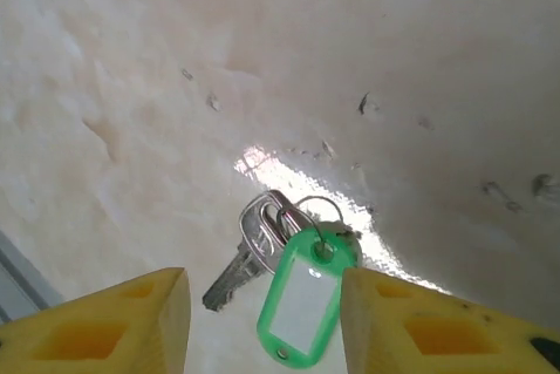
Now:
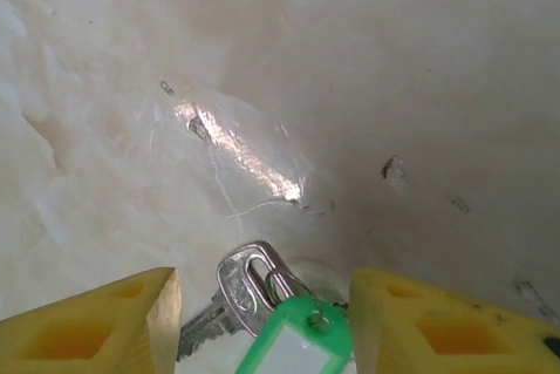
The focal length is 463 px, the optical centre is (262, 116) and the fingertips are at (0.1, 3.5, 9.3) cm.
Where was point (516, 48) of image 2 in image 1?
out of view
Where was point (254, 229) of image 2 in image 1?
[265, 179]
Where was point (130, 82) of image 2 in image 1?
[160, 77]
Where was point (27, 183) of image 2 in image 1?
[89, 178]
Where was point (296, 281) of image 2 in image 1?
[301, 216]
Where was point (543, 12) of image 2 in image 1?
out of view
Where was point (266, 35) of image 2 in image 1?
[257, 16]
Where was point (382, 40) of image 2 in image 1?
out of view
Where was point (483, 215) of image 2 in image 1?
[446, 130]
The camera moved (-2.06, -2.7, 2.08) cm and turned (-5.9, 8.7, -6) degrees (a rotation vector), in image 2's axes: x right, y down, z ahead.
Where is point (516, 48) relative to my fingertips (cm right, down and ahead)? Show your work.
In image 1: out of view, so can't triangulate
Depth ~ 9.6 cm
Right of the camera = (x - centre x) * depth / focal length = (516 - 262) * 9.6 / 463 = 5.3 cm
Down from the camera = (y - centre y) * depth / focal length = (48 - 116) * 9.6 / 463 = -1.4 cm
From the fingertips = (right, down, depth) - fingertips = (5.3, -1.4, 9.6) - (0.1, 3.5, 9.3) = (5.2, -4.9, 0.3) cm
Would the fingertips close on that exact spot? no
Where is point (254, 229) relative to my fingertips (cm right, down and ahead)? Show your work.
In image 1: (265, 179)
Lens distortion: small
With the camera's turn undone = (265, 179) rotated by (5.9, -8.7, 6) degrees = (190, 128)
Disparity in y = 128 - 229 = -101 px
Pixels from centre = 128 - 116 = 12 px
Depth = (focal length * move down - pixels from centre * move ahead) / disparity = (463 * (-2.7) - 12 * 2.08) / (-101) = (-1250.1 - 24.96) / (-101) = -1275.06 / (-101) = 12.6 cm
Right of the camera = (x - centre x) * depth / focal length = (254 - 262) * 12.6 / 463 = -0.2 cm
Down from the camera = (y - centre y) * depth / focal length = (229 - 116) * 12.6 / 463 = 3.1 cm
From the fingertips = (right, down, depth) - fingertips = (-0.2, 3.1, 12.6) - (0.1, 3.5, 9.3) = (-0.3, -0.4, 3.3) cm
Would the fingertips close on that exact spot? no
